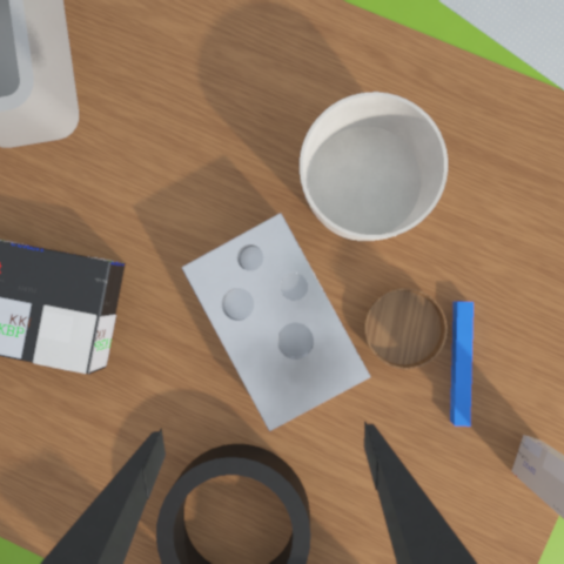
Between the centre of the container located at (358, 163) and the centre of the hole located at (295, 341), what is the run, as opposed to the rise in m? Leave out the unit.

0.11

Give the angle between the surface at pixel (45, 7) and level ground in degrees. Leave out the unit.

90

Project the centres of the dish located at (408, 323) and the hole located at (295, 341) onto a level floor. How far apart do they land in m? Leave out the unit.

0.07

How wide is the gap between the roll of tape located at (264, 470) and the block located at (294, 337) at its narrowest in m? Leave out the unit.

0.02

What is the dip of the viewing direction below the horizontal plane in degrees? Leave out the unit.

87

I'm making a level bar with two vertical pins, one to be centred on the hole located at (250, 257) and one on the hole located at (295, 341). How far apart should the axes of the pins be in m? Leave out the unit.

0.06

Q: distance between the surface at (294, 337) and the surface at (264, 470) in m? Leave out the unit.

0.08

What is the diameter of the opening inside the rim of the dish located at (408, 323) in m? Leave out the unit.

0.05

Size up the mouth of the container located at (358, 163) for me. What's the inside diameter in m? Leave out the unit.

0.08

